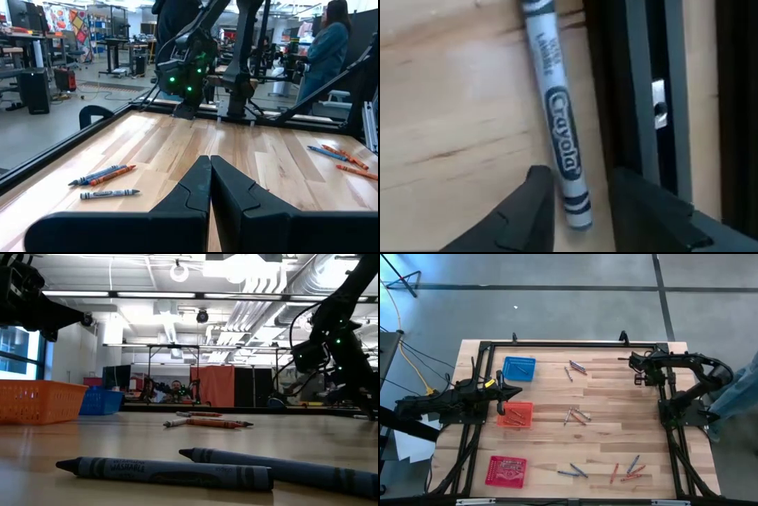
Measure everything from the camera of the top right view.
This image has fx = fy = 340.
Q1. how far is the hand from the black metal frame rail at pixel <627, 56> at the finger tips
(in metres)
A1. around 0.040 metres

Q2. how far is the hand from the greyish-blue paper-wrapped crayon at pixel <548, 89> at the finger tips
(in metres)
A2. around 0.032 metres

